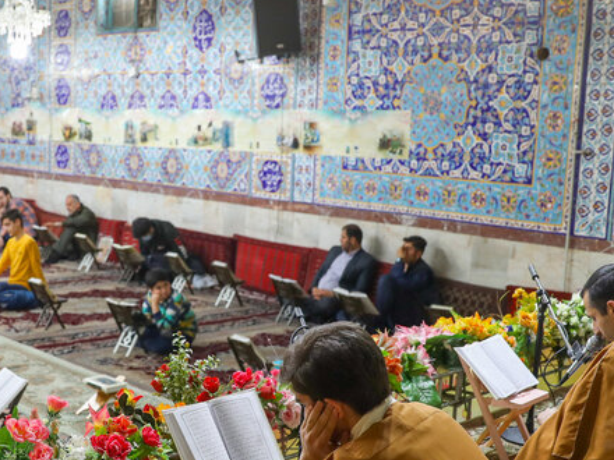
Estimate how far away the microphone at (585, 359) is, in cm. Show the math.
Opposite edges: (602, 338), (561, 384)
Real size parallel to the image plane: about 32.2 cm
Size in pixels = sqrt((602 - 561)^2 + (384 - 338)^2) = 62 px
Focal length: about 950 px
Distance = focal length * real size / size in pixels = 950 * 32.2 / 62 = 493.4 cm
